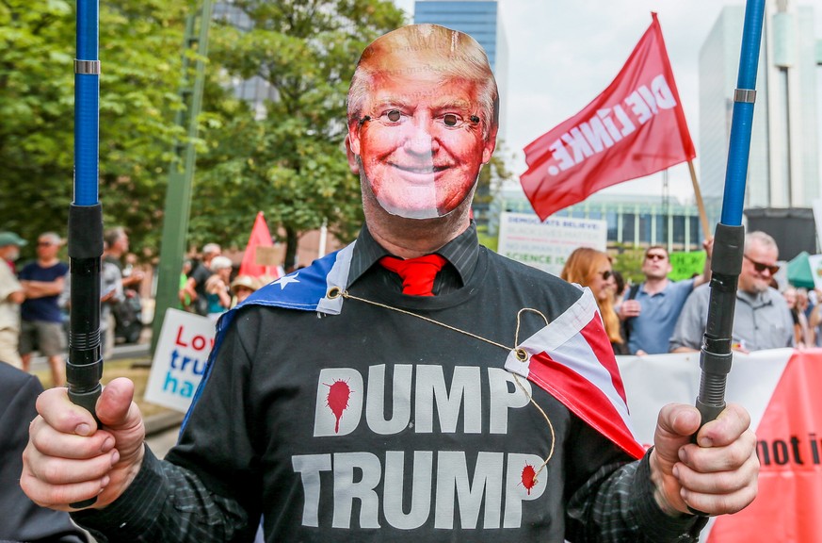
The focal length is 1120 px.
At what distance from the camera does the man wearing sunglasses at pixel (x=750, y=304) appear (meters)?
4.066
